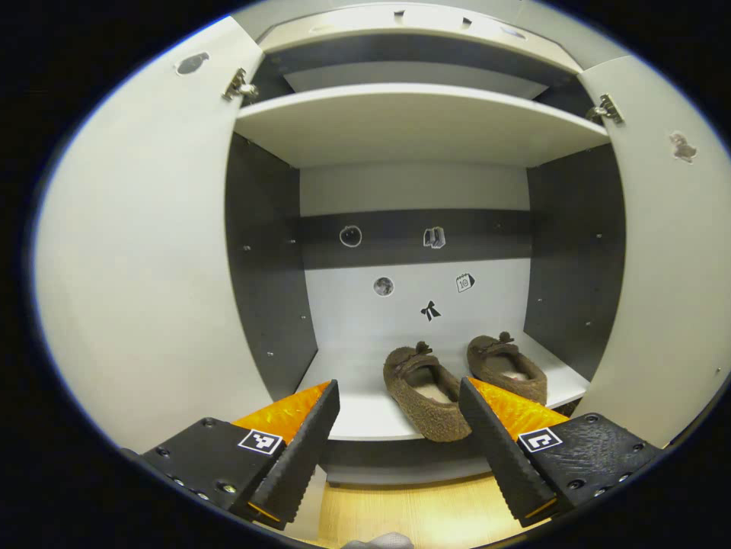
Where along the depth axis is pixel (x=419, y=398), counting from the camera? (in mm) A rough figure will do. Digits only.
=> 255
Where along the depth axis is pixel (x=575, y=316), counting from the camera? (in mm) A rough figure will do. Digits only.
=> 304
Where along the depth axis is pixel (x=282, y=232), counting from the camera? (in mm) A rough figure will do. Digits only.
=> 384
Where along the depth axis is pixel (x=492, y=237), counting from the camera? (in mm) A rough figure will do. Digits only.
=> 465
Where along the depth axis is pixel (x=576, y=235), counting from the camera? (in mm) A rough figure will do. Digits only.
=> 293
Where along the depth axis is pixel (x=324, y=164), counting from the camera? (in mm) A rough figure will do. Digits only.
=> 428
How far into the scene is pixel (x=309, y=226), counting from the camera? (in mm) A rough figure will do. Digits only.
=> 475
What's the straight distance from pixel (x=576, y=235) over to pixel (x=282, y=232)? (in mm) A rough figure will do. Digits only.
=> 502
